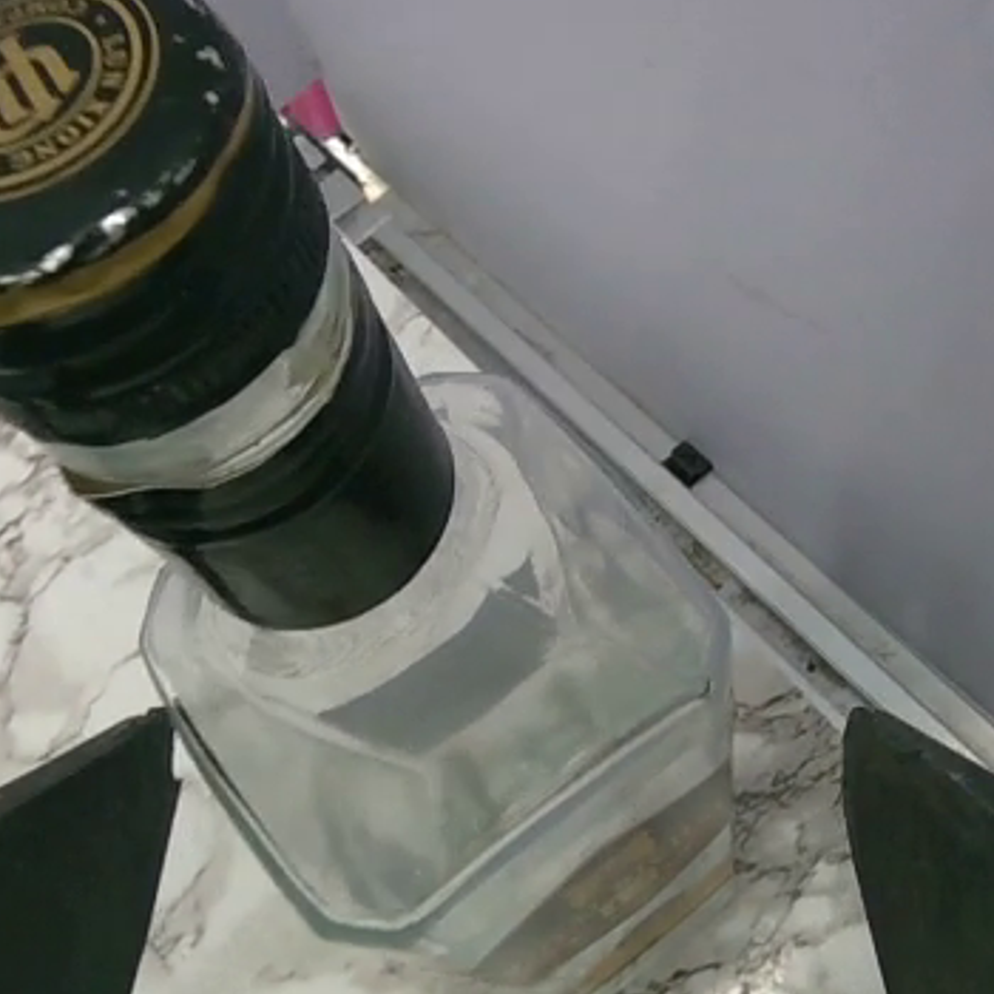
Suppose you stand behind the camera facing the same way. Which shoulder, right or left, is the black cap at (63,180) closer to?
left
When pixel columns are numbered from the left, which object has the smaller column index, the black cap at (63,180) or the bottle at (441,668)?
the black cap
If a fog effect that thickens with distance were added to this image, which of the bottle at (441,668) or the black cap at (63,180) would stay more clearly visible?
the black cap
